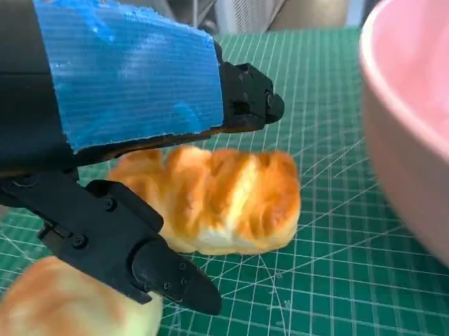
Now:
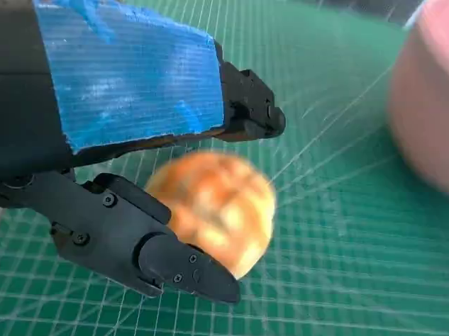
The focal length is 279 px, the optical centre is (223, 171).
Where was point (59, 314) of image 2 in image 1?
out of view
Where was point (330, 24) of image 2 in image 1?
[338, 56]
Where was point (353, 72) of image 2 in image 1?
[355, 111]
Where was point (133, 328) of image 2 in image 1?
out of view
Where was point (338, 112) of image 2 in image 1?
[317, 170]
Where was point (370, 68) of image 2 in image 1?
hidden
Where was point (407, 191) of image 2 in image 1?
[412, 294]
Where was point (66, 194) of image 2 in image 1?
on the gripper
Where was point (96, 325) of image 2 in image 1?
out of view
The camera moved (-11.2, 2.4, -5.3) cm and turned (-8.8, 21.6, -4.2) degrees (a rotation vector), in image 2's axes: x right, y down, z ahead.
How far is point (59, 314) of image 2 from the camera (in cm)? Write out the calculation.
Match in image 1: out of view, so can't triangulate
Estimated depth ≈ 13.1 cm
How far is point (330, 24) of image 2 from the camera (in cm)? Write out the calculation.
Match in image 1: (338, 56)
Lens distortion: small
Corrected for the turn = (338, 56) rotated by (8.8, -21.6, 4.2) degrees = (240, 19)
Disparity in x = 240 − 330 = -90 px
Pixels from centre = 240 − 223 = 17 px
Depth = (focal length × move right − pixels from centre × move ahead) ÷ disparity = (279 × (-11.2) − 17 × (-5.3)) ÷ (-90) = (-3124.8 − (-90.1)) ÷ (-90) = -3034.7 ÷ (-90) = 33.7 cm
